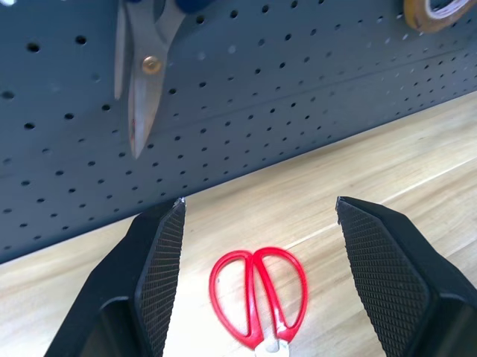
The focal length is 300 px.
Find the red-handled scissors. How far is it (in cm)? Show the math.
Location: (285, 332)
Endpoints: (212, 301), (307, 301)
Apparent span = 307 - 212 = 95 px
Real span ≈ 8.2 cm
Distance from the camera = focal length · real span / apparent span = 300 · 8.2 / 95 = 25.9 cm
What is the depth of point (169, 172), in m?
0.28
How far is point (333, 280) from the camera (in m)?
0.27
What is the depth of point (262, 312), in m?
0.25
